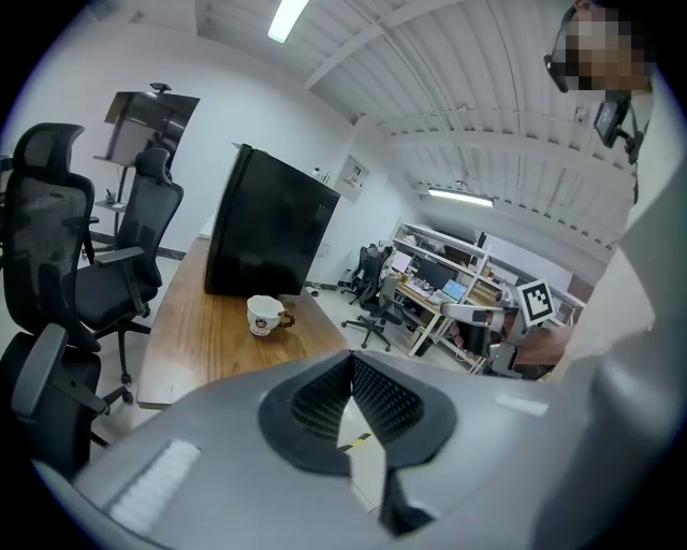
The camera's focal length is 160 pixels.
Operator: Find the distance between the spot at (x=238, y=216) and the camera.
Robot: About 42 centimeters
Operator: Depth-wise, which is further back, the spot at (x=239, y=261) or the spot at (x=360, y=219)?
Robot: The spot at (x=360, y=219)
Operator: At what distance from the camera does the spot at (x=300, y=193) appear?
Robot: About 50 centimeters
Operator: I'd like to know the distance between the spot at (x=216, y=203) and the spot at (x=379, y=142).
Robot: About 264 centimeters
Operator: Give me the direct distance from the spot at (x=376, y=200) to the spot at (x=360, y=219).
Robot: About 51 centimeters
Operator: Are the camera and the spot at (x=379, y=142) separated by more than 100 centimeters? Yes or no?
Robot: Yes
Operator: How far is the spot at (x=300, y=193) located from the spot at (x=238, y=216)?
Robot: About 21 centimeters
